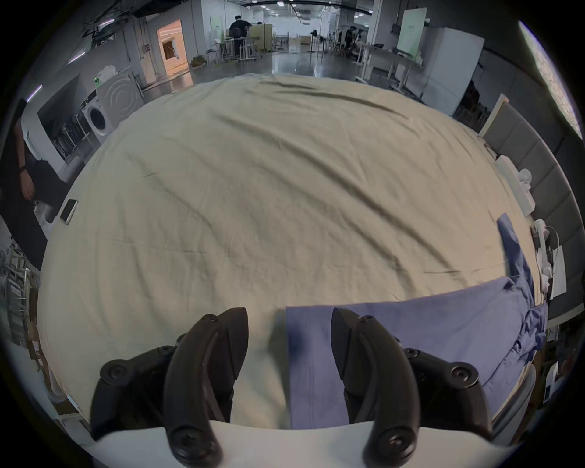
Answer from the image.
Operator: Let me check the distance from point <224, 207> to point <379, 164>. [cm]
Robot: 22.8 cm
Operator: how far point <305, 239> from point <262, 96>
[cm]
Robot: 40.6 cm
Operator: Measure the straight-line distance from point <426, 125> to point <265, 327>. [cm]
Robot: 62.0 cm
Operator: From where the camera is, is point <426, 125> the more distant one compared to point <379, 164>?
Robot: yep
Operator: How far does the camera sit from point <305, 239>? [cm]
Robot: 16.9 cm
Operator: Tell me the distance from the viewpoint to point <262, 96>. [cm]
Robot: 34.4 cm
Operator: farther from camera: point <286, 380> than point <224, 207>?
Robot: nope
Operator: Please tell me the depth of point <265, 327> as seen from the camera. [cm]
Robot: 13.2 cm
